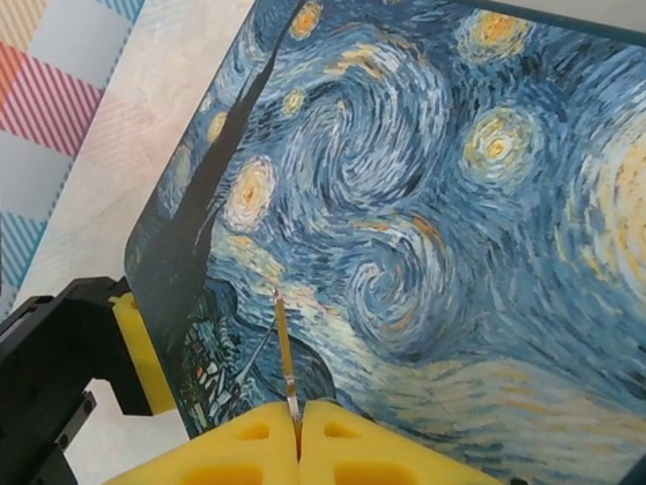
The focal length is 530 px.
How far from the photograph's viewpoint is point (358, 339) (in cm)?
11.2

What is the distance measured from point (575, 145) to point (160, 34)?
465 mm

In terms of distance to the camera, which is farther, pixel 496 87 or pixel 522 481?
pixel 496 87

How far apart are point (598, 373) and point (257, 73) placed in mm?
134

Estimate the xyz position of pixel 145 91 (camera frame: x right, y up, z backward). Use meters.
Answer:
(-0.158, 0.135, -0.459)

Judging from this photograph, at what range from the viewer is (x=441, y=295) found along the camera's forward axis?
10.1 cm

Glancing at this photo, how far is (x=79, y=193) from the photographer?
510 mm

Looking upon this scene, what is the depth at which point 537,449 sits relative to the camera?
8.2cm

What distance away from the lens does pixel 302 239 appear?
13.4 cm

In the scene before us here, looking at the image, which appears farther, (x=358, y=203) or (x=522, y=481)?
(x=358, y=203)

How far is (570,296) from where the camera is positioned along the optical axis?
85 mm

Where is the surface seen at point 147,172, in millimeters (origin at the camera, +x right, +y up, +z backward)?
(-136, 55, -404)

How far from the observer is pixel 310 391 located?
0.117 m

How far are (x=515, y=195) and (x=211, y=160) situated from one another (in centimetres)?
11.1

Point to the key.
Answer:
[285, 353]

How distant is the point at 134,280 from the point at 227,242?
0.193ft

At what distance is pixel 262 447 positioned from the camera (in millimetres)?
75

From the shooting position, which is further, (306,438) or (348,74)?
(348,74)
